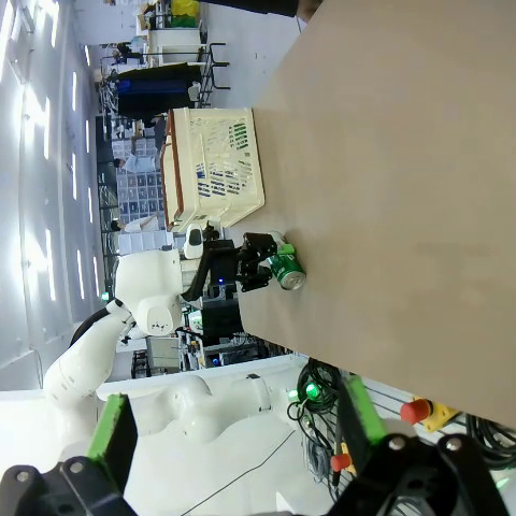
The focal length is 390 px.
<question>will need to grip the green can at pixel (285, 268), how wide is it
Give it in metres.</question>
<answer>0.053 m</answer>
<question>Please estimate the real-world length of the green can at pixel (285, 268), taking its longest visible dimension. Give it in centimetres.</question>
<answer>I'd guess 7.6 cm.</answer>
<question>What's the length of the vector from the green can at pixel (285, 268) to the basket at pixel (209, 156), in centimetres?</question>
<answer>Roughly 33.4 cm.</answer>
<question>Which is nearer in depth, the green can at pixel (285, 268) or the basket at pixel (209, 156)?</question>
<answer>the green can</answer>
